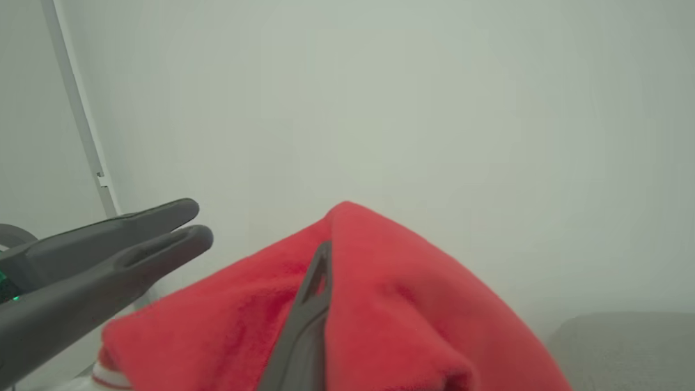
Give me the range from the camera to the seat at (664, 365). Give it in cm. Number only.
35.3
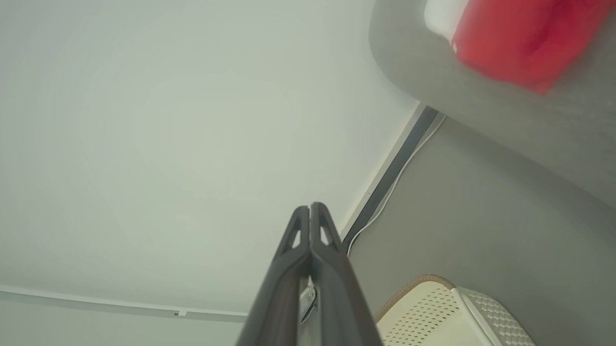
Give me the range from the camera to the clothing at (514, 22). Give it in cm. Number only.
14.0
